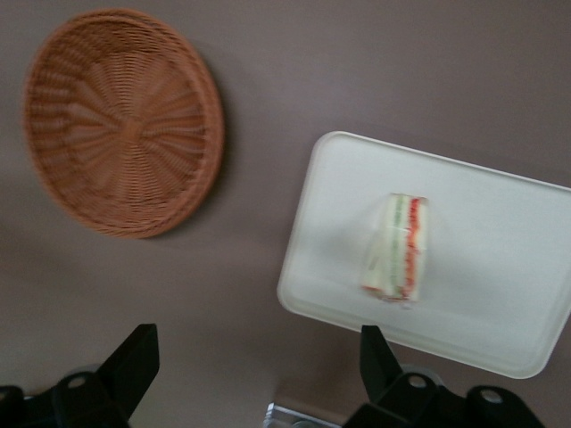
The surface at (249, 50) is how far from the surface at (174, 105), in inches?

5.0 inches

Depth estimate for the surface at (141, 272), please. Measure in inches.

21.6 inches

Farther one, the surface at (411, 134) or the surface at (204, 289)?

The surface at (204, 289)

How far from the camera would you say the surface at (540, 166) is, in inches?

17.1 inches

